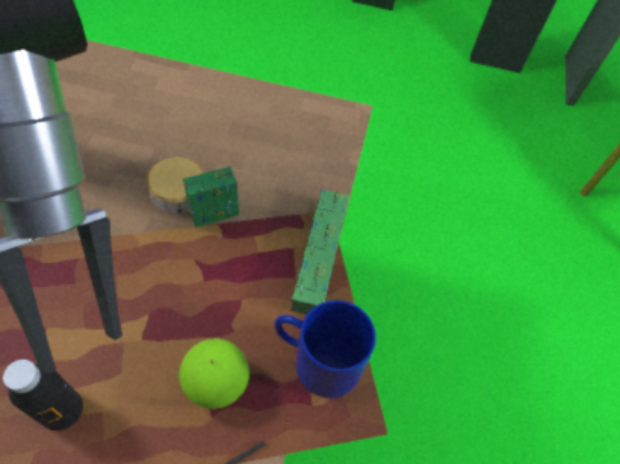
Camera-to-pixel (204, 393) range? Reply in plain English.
The estimated depth of pixel (204, 393) from the camera is 62.4cm.
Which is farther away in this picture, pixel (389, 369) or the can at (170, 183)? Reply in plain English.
Between the can at (170, 183) and pixel (389, 369), the one that lies farther from the camera is pixel (389, 369).
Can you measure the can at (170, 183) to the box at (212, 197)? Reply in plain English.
The actual distance between the can at (170, 183) and the box at (212, 197) is close to 8.4cm.
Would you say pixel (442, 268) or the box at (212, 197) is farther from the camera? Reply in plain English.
Of pixel (442, 268) and the box at (212, 197), the more remote from the camera is pixel (442, 268).
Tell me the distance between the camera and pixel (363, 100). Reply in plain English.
Measured from the camera, pixel (363, 100) is 194.6cm away.
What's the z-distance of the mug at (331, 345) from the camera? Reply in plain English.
As far as I can tell, the mug at (331, 345) is 72.7cm from the camera.
